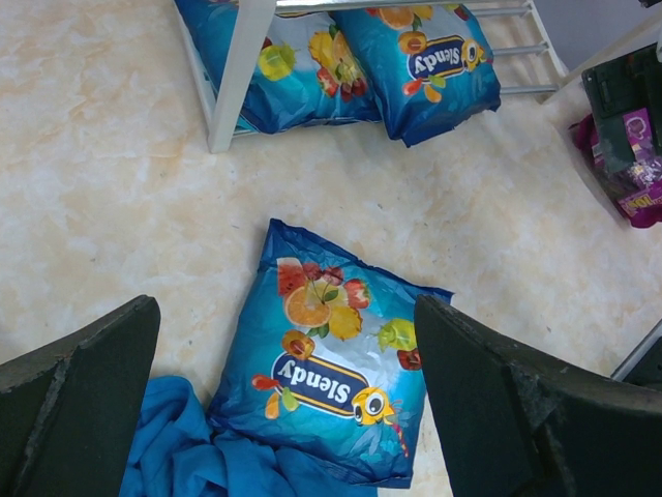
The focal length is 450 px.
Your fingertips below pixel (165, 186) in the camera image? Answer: Yes.
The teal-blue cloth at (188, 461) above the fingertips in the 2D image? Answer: No.
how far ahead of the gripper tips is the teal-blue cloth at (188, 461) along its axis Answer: Around 0.3 inches.
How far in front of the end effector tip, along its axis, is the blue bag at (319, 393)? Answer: Around 2.4 inches.
